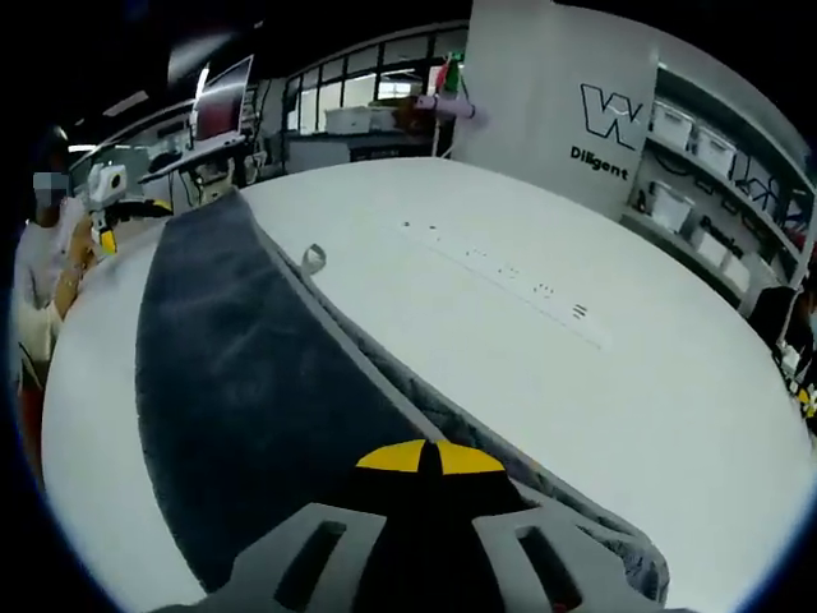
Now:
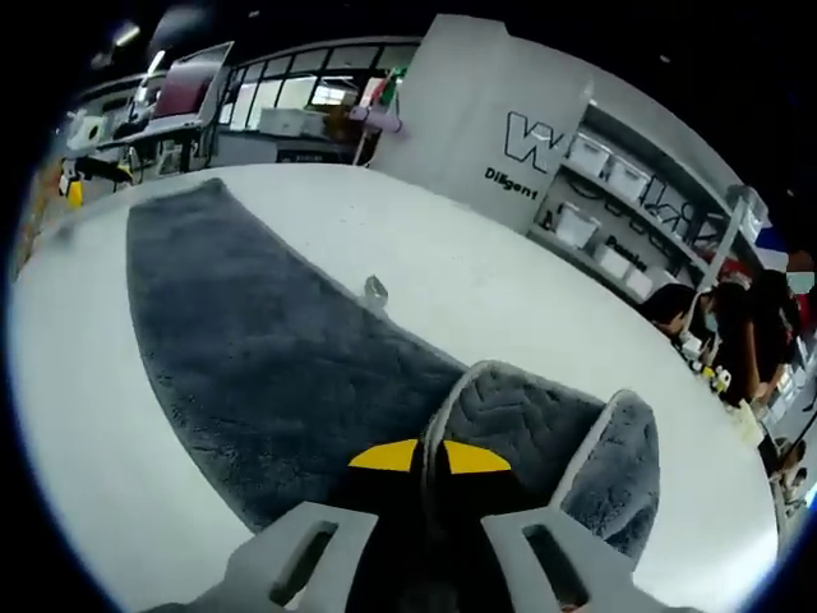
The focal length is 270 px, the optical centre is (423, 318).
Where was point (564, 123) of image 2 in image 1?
[640, 91]
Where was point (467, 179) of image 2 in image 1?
[553, 161]
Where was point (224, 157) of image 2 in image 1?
[295, 162]
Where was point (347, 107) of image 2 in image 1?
[414, 98]
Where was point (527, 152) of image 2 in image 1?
[609, 127]
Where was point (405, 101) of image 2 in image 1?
[472, 86]
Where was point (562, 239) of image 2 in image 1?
[658, 222]
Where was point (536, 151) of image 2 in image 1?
[618, 125]
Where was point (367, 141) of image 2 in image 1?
[441, 129]
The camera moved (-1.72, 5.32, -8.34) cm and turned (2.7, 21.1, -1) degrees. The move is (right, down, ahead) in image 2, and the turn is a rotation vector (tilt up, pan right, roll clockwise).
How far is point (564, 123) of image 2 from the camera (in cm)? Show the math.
Same point in image 1: (640, 91)
Lens distortion: too large to triangulate
Estimated depth: about 171.1 cm
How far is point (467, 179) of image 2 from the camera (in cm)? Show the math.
Same point in image 1: (553, 161)
Lens distortion: too large to triangulate
Estimated depth: about 230.2 cm
